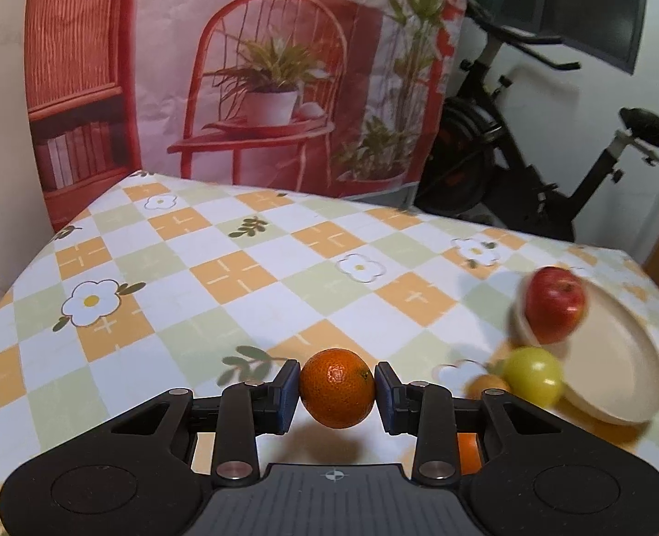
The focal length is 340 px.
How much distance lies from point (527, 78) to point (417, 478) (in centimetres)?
159.8

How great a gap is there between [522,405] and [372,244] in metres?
0.28

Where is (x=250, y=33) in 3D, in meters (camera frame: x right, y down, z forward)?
(-0.166, -0.490, 0.583)

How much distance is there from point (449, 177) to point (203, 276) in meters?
1.24

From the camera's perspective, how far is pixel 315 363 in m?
0.14

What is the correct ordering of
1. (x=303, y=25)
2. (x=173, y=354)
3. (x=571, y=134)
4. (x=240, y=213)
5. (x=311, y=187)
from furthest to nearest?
1. (x=571, y=134)
2. (x=311, y=187)
3. (x=303, y=25)
4. (x=240, y=213)
5. (x=173, y=354)

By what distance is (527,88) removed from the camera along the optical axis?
3.751ft

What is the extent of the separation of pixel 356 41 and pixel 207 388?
88.9 cm

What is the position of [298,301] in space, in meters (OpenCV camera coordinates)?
(-0.024, 0.026, 0.265)

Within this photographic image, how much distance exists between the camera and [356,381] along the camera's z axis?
133mm

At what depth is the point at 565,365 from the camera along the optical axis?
0.769ft

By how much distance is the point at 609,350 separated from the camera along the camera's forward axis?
0.837 feet

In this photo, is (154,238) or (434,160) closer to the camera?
(154,238)

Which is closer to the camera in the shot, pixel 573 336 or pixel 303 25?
pixel 573 336

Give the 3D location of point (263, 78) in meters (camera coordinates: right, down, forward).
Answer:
(-0.145, -0.419, 0.671)

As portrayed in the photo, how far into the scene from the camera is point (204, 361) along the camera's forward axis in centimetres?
20.6

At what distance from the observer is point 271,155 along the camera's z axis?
80.8 cm

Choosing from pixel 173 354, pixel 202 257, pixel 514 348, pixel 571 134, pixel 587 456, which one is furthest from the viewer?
pixel 571 134

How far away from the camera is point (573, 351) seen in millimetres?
249

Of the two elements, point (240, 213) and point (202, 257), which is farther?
point (240, 213)

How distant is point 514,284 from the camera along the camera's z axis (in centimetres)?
33.0

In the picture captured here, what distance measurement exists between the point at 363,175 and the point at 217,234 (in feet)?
2.72

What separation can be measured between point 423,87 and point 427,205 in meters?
0.54
